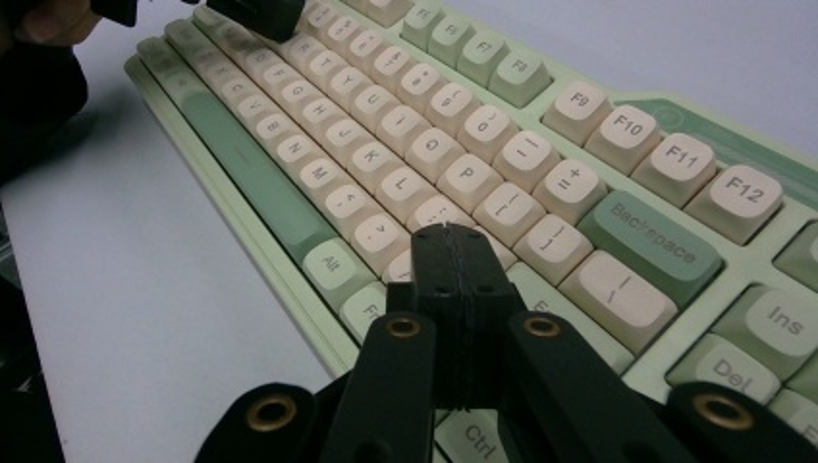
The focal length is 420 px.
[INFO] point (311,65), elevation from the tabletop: 3.0 cm
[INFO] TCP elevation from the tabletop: 4.9 cm
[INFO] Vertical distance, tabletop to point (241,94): 2.9 cm
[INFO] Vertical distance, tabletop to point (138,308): 0.0 cm
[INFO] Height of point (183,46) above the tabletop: 2.9 cm
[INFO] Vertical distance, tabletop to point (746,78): 0.0 cm
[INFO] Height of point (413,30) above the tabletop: 3.5 cm
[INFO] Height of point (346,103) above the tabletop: 2.7 cm
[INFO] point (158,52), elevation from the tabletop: 2.8 cm
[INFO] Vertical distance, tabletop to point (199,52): 2.9 cm
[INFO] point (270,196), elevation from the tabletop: 2.7 cm
